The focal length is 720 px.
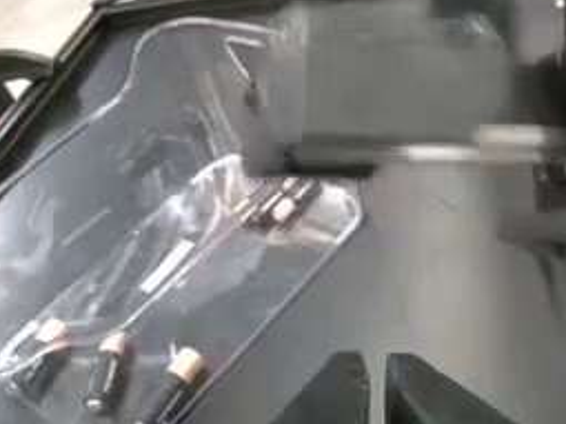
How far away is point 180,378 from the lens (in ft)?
1.25

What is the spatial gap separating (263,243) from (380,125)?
13.18 inches

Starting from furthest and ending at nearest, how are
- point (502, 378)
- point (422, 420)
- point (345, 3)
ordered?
point (345, 3)
point (502, 378)
point (422, 420)

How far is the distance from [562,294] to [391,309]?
0.286 feet

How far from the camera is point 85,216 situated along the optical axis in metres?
0.47

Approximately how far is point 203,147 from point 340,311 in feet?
0.63

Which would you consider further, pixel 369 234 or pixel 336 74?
pixel 369 234

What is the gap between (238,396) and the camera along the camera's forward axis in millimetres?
369

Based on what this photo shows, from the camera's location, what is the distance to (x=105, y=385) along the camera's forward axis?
0.39 meters

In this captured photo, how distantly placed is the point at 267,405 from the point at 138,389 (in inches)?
3.09

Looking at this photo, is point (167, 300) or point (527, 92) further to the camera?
point (167, 300)

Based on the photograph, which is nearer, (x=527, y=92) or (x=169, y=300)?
(x=527, y=92)

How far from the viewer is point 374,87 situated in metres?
0.12

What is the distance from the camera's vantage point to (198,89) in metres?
0.51

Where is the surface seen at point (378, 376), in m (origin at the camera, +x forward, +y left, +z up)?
(0.340, -0.046, -0.079)

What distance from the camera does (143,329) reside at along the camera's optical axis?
0.43 m

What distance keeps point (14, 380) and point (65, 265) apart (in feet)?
0.27

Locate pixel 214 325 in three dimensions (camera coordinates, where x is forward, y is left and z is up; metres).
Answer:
(0.412, 0.039, -0.065)

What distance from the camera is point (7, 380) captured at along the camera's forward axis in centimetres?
42.6

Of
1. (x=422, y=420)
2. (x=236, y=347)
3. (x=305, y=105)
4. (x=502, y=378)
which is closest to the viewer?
(x=422, y=420)

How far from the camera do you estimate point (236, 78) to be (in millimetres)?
484

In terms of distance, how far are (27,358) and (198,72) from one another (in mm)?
217

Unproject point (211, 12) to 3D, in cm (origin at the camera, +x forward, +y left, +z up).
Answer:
(71.7, 6.9, 19.3)
